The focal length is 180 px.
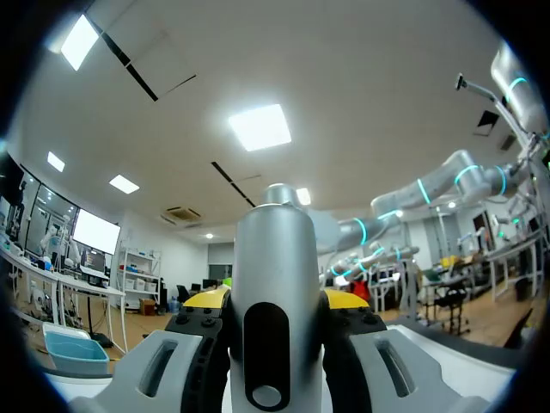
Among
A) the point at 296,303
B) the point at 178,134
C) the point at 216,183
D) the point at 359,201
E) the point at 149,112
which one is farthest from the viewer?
the point at 359,201

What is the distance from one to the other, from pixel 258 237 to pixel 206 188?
3.283m

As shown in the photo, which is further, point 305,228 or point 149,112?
point 149,112

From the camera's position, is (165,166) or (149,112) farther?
(165,166)

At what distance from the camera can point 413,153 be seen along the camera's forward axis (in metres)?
2.203

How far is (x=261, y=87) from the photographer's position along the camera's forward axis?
145.2 cm

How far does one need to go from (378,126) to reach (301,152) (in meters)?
1.120

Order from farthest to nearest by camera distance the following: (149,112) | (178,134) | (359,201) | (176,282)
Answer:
(176,282)
(359,201)
(178,134)
(149,112)

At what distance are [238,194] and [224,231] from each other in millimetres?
1993

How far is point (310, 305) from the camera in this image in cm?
7.9

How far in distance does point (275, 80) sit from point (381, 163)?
6.739ft

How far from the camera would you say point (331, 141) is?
2.181m

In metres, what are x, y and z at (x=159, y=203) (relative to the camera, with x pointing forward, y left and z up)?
(3.460, 2.702, 0.221)

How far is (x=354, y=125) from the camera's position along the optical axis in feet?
6.214

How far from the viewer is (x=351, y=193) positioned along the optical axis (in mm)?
3384

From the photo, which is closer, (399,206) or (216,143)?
(399,206)

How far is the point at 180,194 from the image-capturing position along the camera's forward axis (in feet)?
10.519

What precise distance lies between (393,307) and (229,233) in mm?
5008

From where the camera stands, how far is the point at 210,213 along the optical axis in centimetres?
405.2

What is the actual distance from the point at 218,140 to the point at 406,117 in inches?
94.85

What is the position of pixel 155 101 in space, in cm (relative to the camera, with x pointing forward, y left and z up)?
(134.8, 134.6, 120.6)

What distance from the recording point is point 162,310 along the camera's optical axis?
3.458 metres

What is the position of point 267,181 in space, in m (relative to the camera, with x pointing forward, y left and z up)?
(3.022, 0.197, 0.525)
